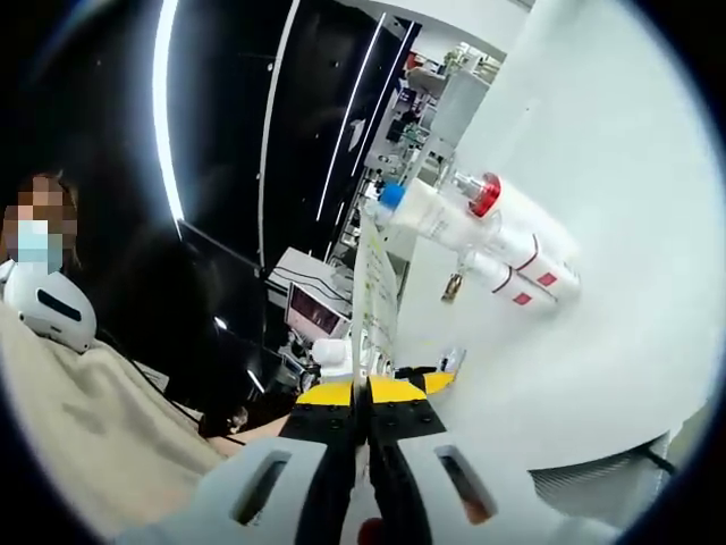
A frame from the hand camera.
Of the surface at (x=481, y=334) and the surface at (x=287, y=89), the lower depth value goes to the surface at (x=481, y=334).
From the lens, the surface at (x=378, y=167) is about 5.10 m away.
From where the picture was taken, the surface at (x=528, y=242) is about 0.15 m away.
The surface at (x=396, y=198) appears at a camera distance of 2.87 m.
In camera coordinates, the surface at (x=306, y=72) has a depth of 2.20 m.
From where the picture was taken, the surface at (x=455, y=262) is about 0.51 m away.
